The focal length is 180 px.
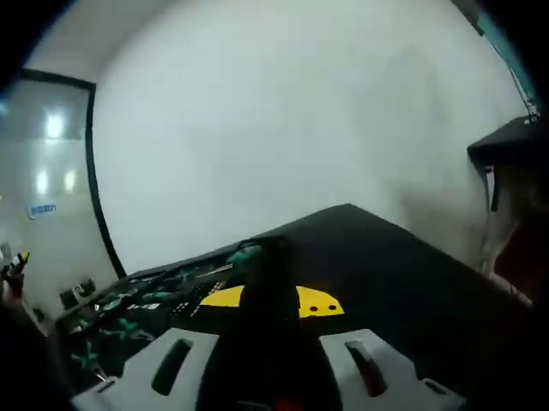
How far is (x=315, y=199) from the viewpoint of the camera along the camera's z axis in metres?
0.560

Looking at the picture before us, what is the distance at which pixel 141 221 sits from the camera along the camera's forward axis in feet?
2.267

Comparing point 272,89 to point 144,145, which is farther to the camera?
point 144,145

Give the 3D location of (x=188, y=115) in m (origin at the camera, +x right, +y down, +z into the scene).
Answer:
(-0.321, -0.342, 0.576)

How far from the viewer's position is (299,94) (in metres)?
0.506

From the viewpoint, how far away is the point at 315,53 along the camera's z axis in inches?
18.12

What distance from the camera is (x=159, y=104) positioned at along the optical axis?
586 mm

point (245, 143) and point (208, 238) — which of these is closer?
point (245, 143)

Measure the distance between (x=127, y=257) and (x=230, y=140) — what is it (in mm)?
877

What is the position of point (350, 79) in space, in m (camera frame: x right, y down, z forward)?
(0.263, -0.425, 0.463)

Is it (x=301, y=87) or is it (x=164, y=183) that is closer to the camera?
(x=301, y=87)

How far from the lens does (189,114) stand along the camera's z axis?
1.887 feet

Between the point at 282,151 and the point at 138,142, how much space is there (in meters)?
0.665

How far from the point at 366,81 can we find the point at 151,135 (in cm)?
87.1

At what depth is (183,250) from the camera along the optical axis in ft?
2.211

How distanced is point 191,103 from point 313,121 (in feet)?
1.506

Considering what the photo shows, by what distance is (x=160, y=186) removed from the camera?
2.111 feet

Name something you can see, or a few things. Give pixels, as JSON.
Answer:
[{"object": "black table", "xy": [386, 265]}, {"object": "dark tool handle", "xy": [266, 282]}]
